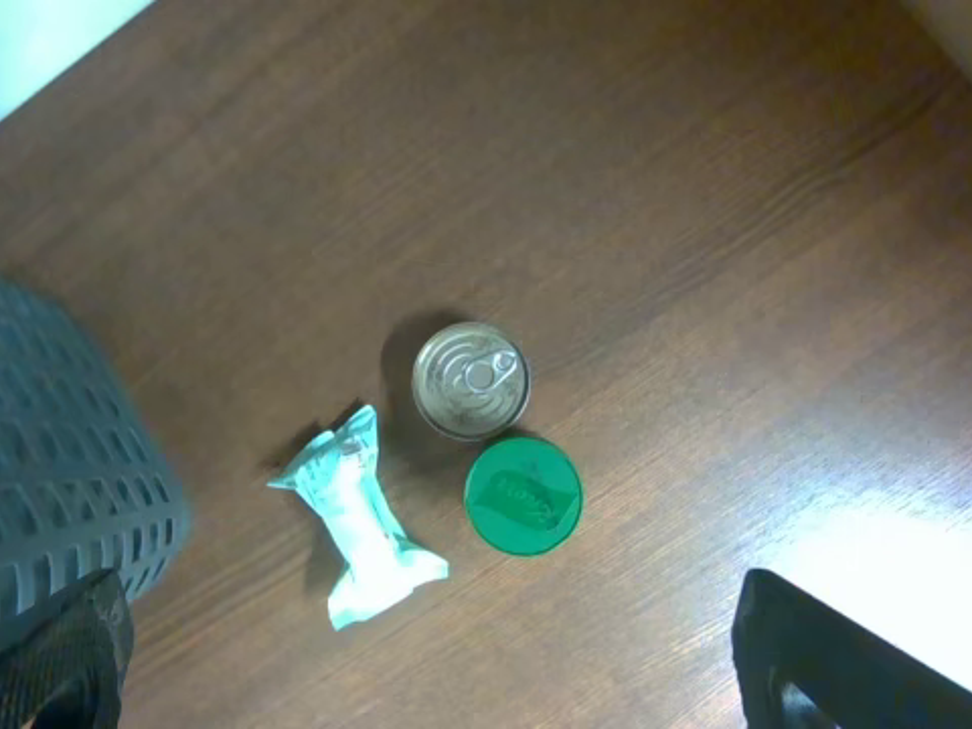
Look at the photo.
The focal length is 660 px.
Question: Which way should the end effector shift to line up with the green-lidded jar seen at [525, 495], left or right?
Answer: Right.

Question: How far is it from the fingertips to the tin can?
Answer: 333 mm.

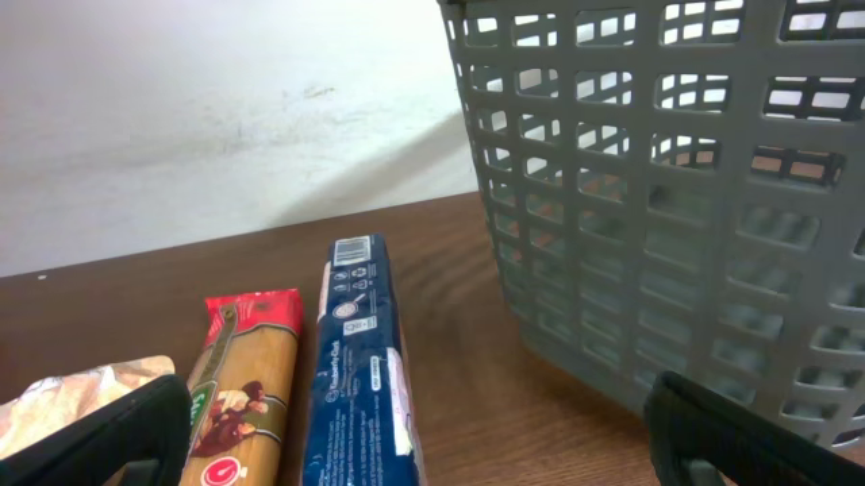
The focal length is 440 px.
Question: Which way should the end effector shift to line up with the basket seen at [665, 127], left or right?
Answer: Right.

